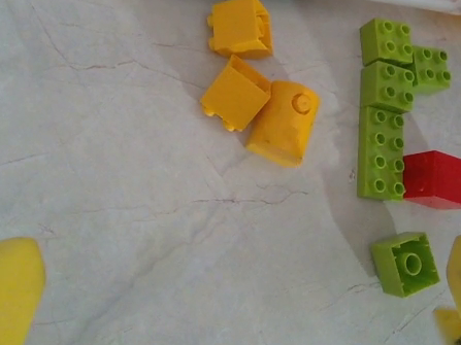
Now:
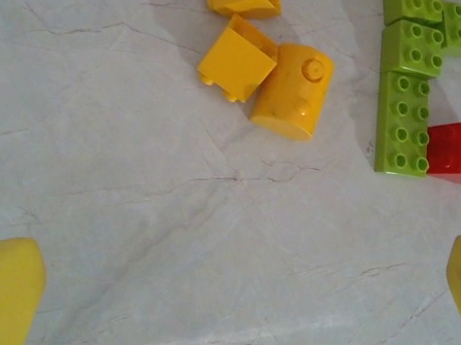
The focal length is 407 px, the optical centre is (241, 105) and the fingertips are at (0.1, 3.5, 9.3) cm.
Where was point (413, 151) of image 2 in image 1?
[390, 177]
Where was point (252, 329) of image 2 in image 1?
[247, 341]
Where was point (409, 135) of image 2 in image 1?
[387, 162]
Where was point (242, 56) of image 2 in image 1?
[240, 90]
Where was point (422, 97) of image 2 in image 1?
[397, 129]
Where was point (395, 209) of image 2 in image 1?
[376, 230]
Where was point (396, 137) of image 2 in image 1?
[375, 164]
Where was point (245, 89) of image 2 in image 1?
[243, 119]
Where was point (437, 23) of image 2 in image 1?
[408, 64]
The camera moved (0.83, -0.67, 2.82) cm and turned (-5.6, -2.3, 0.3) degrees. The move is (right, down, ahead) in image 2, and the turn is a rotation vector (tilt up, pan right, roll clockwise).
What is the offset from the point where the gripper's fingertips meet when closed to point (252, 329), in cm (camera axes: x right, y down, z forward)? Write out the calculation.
In image 1: (247, 341)
Lens distortion: small
With the camera's turn undone = (247, 341) rotated by (5.6, 2.3, -0.3) degrees = (264, 291)
Disparity in y = 291 − 329 = -38 px
Pixels from centre = 291 − 105 = 186 px
Depth = (focal length × move down − pixels from centre × move ahead) / disparity = (407 × (-0.67) − 186 × 2.82) / (-38) = (-272.69 − 524.52) / (-38) = -797.21 / (-38) = 21.0 cm
Right of the camera = (x − centre x) × depth / focal length = (252 − 241) × 21.0 / 407 = 0.6 cm
Down from the camera = (y − centre y) × depth / focal length = (329 − 105) × 21.0 / 407 = 11.6 cm
Offset = (right, down, depth) − fingertips = (0.6, 11.6, 21.0) − (0.1, 3.5, 9.3) = (0.5, 8.1, 11.7) cm
Between the fingers? no
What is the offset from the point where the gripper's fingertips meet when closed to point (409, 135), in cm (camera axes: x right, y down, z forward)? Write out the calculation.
In image 1: (387, 162)
Lens distortion: small
With the camera's turn undone = (387, 162) rotated by (5.6, 2.3, -0.3) degrees = (405, 122)
Disparity in y = 122 − 135 = -13 px
Pixels from centre = 122 − 105 = 17 px
Depth = (focal length × move down − pixels from centre × move ahead) / disparity = (407 × (-0.67) − 17 × 2.82) / (-13) = (-272.69 − 47.94) / (-13) = -320.63 / (-13) = 24.7 cm
Right of the camera = (x − centre x) × depth / focal length = (409 − 241) × 24.7 / 407 = 10.2 cm
Down from the camera = (y − centre y) × depth / focal length = (135 − 105) × 24.7 / 407 = 1.8 cm
Offset = (right, down, depth) − fingertips = (10.2, 1.8, 24.7) − (0.1, 3.5, 9.3) = (10.1, -1.7, 15.4) cm
Between the fingers? no
